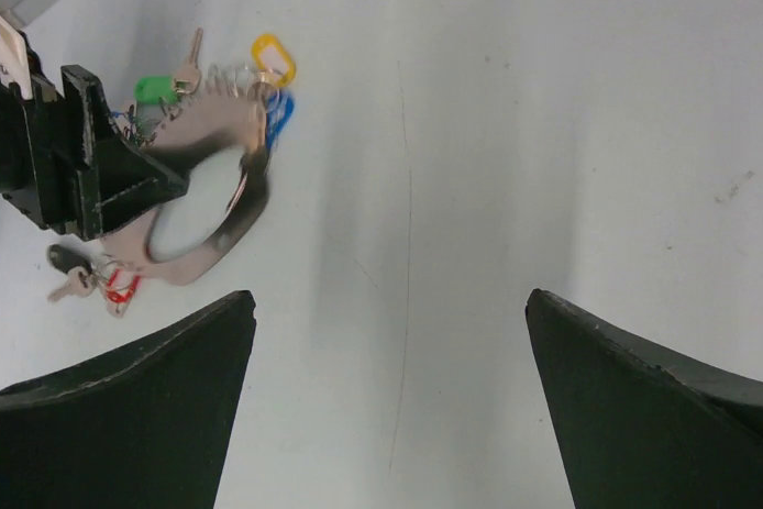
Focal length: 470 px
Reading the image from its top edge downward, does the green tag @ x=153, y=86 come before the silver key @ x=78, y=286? yes
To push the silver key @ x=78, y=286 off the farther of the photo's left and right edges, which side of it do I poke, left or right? left
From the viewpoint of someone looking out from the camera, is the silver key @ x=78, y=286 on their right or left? left
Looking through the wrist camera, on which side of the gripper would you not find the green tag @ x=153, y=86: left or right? right
